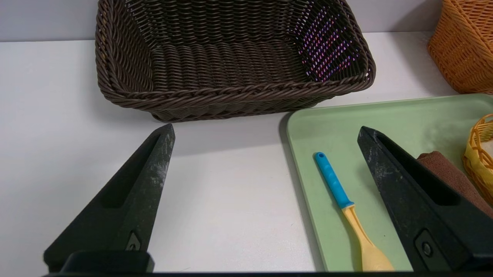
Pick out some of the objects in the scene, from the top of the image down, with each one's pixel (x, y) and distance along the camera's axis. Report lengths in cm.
orange wicker basket: [461, 45], 39.7 cm
dark brown wicker basket: [171, 60], 36.7 cm
green tray: [443, 125], 38.8 cm
brown cloth: [435, 161], 28.0 cm
small yellow wicker basket: [478, 163], 32.0 cm
blue and yellow spatula: [373, 259], 27.2 cm

